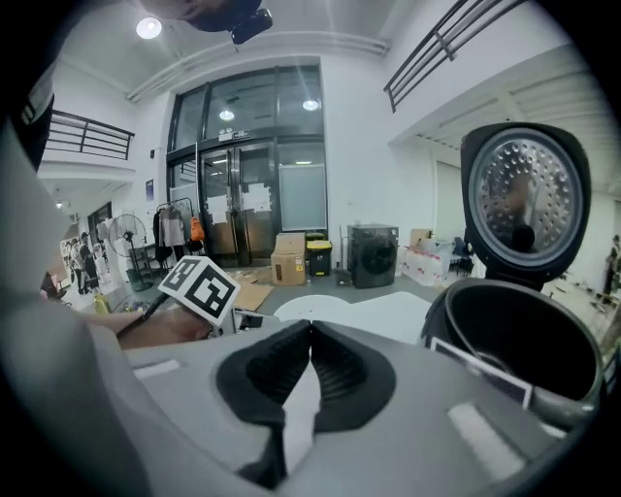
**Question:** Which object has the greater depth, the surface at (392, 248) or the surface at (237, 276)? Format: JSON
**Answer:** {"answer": "surface at (237, 276)"}

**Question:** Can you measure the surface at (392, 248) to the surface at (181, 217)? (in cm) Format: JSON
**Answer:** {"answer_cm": 386}

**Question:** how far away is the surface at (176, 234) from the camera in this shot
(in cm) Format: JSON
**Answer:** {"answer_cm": 229}

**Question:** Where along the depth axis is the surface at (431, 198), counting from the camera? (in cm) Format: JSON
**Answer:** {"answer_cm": 252}

